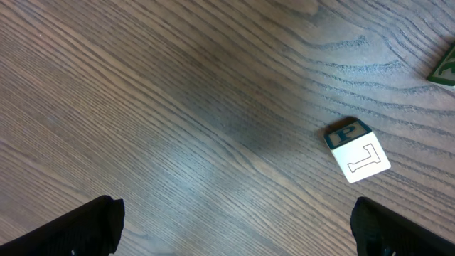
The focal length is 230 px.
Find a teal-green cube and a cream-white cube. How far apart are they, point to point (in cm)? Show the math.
Teal-green cube: pixel (441, 77), depth: about 14.5 cm
Cream-white cube: pixel (357, 151), depth: about 15.7 cm
Gap in the image plane: about 6.7 cm
Depth gap = 15.7 - 14.5 = 1.2 cm
Total distance = sqrt(gap in the image plane^2 + depth gap^2) = sqrt(6.7^2 + 1.2^2) = 6.8 cm
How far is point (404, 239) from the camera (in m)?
0.07
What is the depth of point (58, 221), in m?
0.07
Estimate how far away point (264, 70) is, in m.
0.18
